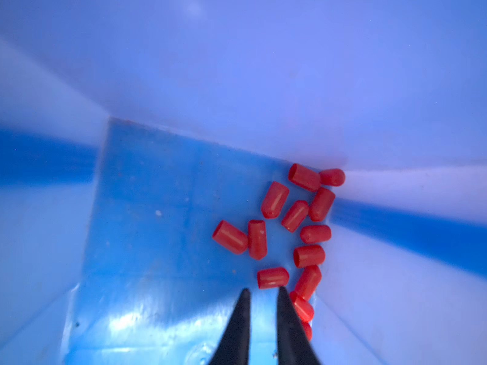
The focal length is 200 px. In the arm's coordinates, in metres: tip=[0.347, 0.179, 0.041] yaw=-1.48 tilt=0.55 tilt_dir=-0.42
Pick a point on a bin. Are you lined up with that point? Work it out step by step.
Bin: pixel (122, 178)
Spot straight below the gripper: (256, 279)
Gap right in the picture ≈ -0.067 m
Gap up in the picture ≈ 0.051 m
Picture right, in the arm's axes = (cos(yaw), sin(yaw)) = (cos(-1.48), sin(-1.48)) = (0.091, -0.996)
Picture up, in the arm's axes = (-sin(yaw), cos(yaw)) = (0.996, 0.091)
Move = gap right * picture right + gap up * picture up = -0.067 * (0.091, -0.996) + 0.051 * (0.996, 0.091) = (0.045, 0.071) m
Target = tip + move = (0.347, 0.179) + (0.045, 0.071) = (0.392, 0.250) m
Distance to move = sqrt(0.045^2 + 0.071^2) = 0.084 m
Lined up (within 0.02 m)? 0.084 >= 0.02, so no
